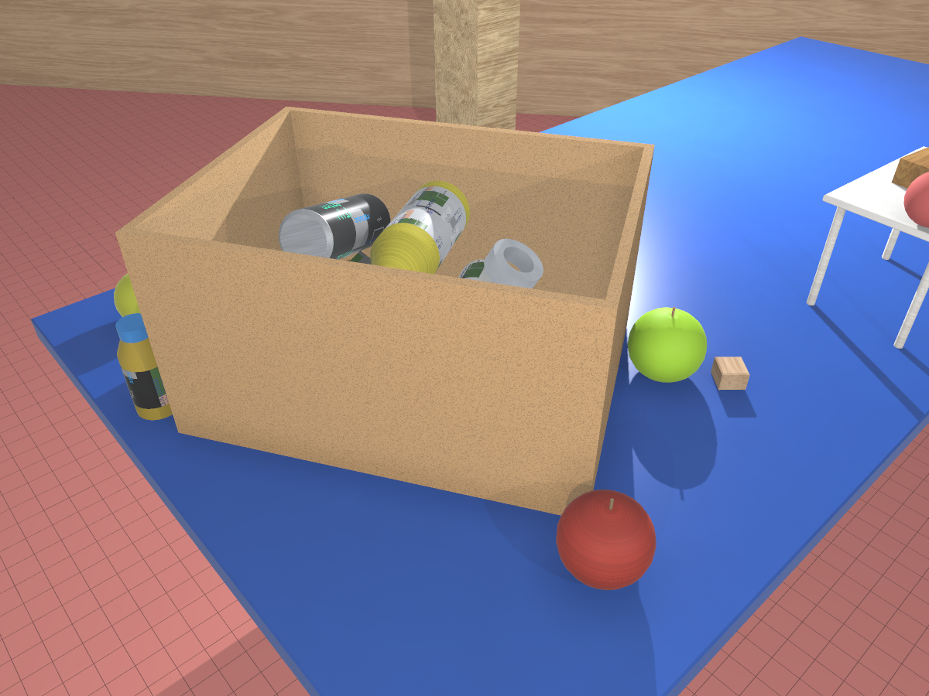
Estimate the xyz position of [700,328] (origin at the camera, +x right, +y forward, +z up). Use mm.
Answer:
(239, 769, 20)

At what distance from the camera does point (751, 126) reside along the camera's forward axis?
4.518 ft

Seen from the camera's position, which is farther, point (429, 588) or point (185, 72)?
point (185, 72)

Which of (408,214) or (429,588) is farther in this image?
(408,214)

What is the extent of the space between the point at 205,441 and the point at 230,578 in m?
0.166

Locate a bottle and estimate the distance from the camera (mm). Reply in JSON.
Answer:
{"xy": [423, 230], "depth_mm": 695}

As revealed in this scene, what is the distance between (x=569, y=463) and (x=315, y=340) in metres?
0.229

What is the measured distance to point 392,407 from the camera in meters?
0.637

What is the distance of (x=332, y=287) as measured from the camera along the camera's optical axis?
1.897 feet

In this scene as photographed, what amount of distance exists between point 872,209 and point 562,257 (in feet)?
1.075

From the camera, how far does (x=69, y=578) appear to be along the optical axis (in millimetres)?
1551

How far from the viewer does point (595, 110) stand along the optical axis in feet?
11.801

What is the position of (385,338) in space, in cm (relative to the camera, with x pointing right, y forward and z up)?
(-6.1, 59.3, 0.8)

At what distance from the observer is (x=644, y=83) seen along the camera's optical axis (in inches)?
137.25

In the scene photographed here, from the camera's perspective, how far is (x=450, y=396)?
610mm

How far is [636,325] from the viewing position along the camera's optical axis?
783 millimetres

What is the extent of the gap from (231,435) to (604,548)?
0.368m

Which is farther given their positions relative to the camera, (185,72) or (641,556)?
(185,72)
